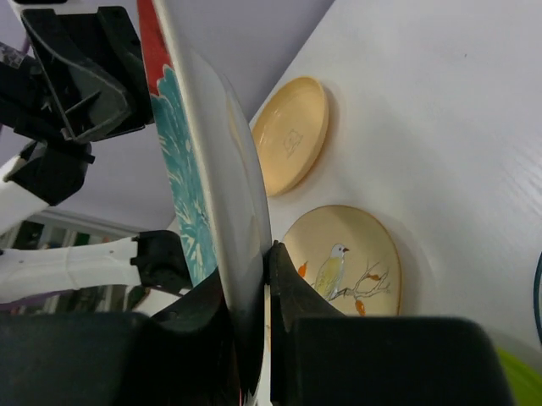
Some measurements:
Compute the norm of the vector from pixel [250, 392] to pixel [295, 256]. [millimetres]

About 326 millimetres, straight-line.

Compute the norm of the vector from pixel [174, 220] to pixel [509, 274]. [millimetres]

About 778 millimetres, straight-line.

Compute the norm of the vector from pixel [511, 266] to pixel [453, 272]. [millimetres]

About 42 millimetres, straight-line.

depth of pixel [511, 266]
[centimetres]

Roughly 24.0 centimetres from the viewpoint.

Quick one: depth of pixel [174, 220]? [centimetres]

Estimated at 88.6 centimetres.

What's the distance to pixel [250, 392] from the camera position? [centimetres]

Maybe 10.5 centimetres.

